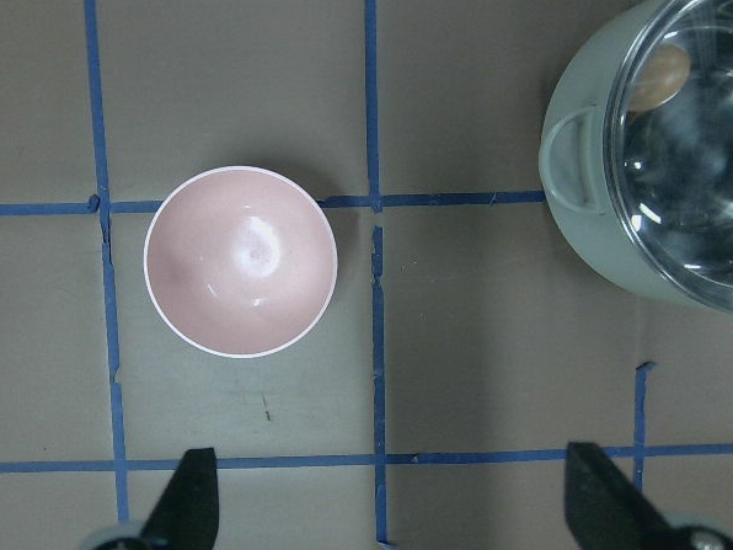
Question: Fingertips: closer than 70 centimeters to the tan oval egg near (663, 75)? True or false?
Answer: true

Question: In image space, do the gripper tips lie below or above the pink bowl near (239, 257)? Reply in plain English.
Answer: The gripper tips appear below the pink bowl near (239, 257) in the 2D image.

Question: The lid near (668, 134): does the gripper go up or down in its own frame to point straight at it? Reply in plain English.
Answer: In gripper coordinates, pointing straight at the lid near (668, 134) requires the gripper to move up.

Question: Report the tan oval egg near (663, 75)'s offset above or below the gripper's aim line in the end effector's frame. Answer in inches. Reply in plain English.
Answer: The up/down offset of the tan oval egg near (663, 75) from the tool axis, in gripper coordinates, is 6.4 inches up.

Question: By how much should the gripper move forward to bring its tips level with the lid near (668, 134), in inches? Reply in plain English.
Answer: The fingertips would come level with the lid near (668, 134) after a forward move of 12.5 inches.

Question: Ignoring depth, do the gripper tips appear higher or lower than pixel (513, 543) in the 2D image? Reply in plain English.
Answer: In the 2D image, the gripper tips appear higher than pixel (513, 543).

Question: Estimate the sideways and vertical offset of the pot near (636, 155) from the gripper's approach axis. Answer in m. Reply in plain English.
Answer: In the gripper's frame, pointing the fingers straight at the pot near (636, 155) calls for a shift of 0.223 meters right and 0.105 meters up.

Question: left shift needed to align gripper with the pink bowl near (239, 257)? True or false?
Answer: true

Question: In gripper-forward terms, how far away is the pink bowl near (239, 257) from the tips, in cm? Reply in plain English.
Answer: The remaining forward travel before the fingers are even with the pink bowl near (239, 257) is 34.1 centimeters.

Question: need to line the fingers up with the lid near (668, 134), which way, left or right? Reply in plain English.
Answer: The lid near (668, 134) lies to the gripper's right.

